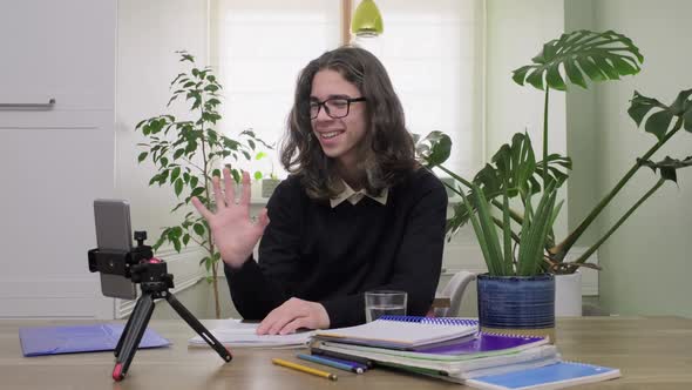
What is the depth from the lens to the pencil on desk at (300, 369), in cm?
105.4
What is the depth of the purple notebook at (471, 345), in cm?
106.3
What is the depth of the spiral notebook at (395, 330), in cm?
111.1
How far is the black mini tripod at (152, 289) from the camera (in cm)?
104.8
